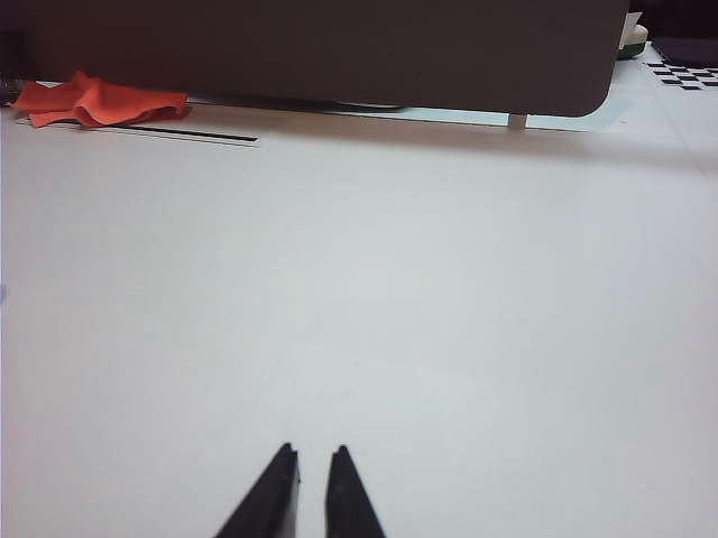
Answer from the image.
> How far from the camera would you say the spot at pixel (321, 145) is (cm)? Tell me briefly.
The camera is separated from the spot at pixel (321, 145) by 64.8 centimeters.
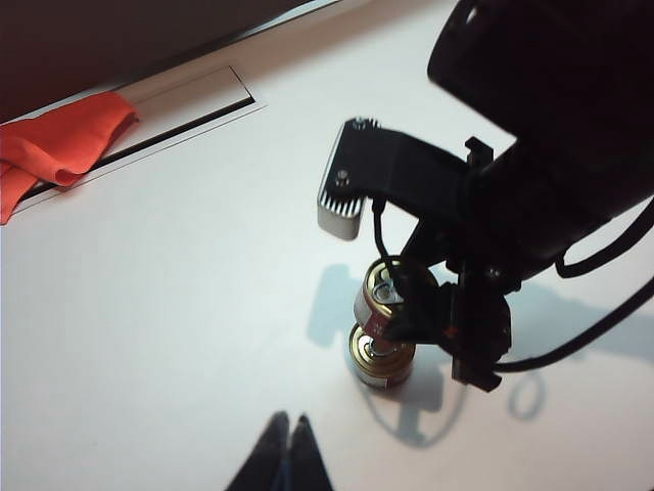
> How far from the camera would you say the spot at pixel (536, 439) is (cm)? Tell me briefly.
The camera is separated from the spot at pixel (536, 439) by 35.9 centimeters.
